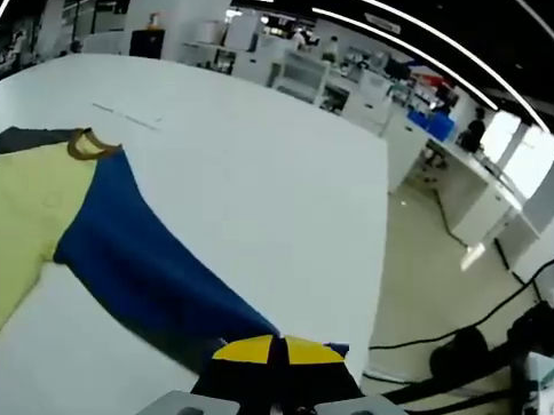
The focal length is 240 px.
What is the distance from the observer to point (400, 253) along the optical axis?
1.641 m

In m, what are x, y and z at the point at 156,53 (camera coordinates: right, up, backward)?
(-1.357, 1.808, -2.129)

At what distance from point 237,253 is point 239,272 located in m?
0.024

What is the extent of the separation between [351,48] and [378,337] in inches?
230.64

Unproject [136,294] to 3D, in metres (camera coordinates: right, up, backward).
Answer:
(-0.117, -0.072, -0.170)

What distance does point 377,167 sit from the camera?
514 mm

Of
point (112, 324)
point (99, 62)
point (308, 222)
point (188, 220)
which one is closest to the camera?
point (112, 324)

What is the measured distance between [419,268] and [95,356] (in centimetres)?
193.7

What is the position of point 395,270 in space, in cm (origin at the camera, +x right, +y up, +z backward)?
(81.9, -42.2, -149.4)

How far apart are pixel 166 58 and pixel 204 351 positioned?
3.135 m

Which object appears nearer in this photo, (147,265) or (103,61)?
(147,265)

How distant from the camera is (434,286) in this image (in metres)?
1.491

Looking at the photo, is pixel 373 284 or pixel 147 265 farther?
pixel 373 284

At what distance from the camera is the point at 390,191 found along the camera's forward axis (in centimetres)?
220.2

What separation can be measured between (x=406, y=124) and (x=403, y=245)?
1.034 metres

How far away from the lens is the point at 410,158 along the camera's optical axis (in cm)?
193.3

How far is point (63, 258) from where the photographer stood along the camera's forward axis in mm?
172

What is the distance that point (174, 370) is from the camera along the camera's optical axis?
0.147m

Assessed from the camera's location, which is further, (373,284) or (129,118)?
(129,118)

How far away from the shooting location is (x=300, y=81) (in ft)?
6.500

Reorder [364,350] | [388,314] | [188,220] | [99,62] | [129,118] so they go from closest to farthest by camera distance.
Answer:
[364,350], [188,220], [129,118], [99,62], [388,314]

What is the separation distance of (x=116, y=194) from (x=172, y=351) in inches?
7.75

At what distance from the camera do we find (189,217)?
10.53 inches
